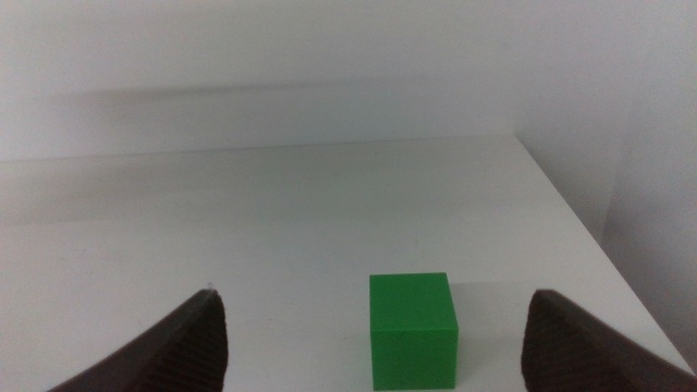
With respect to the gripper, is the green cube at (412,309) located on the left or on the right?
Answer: right
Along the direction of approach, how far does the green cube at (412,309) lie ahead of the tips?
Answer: 16 centimetres
